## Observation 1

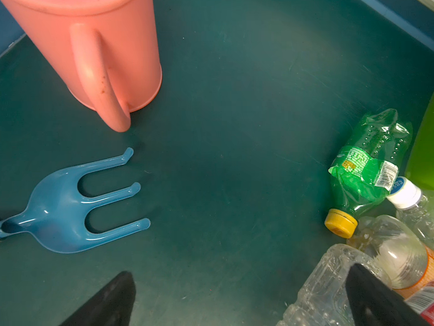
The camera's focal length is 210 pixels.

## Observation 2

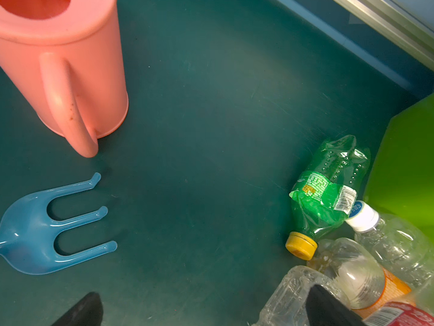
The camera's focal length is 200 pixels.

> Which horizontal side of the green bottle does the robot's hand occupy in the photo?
Left
